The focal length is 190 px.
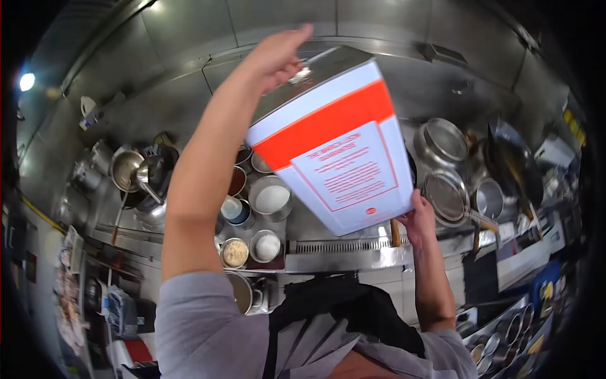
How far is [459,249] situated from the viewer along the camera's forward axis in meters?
0.679

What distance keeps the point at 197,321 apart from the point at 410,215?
478 mm

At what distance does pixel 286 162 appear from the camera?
1.018ft

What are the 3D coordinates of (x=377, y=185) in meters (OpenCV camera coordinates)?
(0.149, -0.012, 0.348)

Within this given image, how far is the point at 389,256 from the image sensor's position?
83.7 centimetres

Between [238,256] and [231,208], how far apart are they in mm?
189

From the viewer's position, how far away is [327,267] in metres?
0.747

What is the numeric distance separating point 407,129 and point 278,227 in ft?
3.433

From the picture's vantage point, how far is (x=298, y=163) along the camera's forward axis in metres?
0.312

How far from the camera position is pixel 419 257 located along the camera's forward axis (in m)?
0.354

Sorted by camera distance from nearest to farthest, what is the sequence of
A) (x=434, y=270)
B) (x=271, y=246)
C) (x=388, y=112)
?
(x=388, y=112) < (x=434, y=270) < (x=271, y=246)

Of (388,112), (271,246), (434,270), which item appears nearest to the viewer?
(388,112)

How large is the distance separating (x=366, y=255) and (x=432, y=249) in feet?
1.661

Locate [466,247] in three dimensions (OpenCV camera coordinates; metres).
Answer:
(0.839, 0.276, 0.667)

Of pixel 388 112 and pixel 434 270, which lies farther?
pixel 434 270

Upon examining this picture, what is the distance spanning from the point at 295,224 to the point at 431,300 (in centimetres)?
73.4

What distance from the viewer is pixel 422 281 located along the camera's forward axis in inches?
13.18

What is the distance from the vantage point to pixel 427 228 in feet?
1.148

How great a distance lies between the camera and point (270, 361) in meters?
0.134

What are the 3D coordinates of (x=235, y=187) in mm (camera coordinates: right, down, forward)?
(-263, -20, 780)

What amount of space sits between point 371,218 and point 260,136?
308mm
